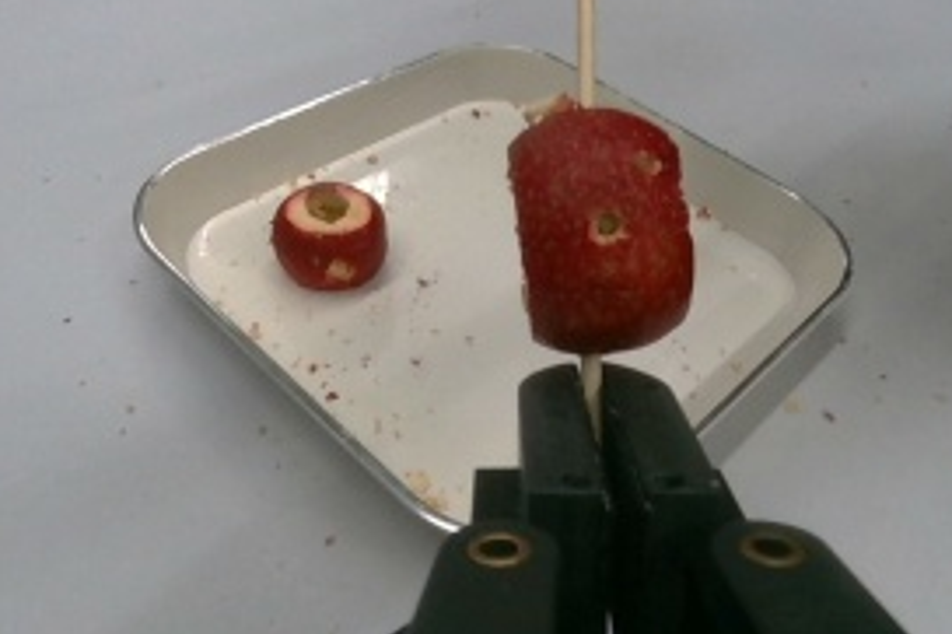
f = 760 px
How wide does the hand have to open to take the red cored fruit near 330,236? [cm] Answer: 2.8 centimeters
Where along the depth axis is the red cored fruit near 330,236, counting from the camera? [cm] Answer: 18.6 centimeters
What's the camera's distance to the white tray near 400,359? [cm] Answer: 18.7 centimeters
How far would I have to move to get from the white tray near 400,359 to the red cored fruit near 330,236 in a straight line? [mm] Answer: 35 millimeters
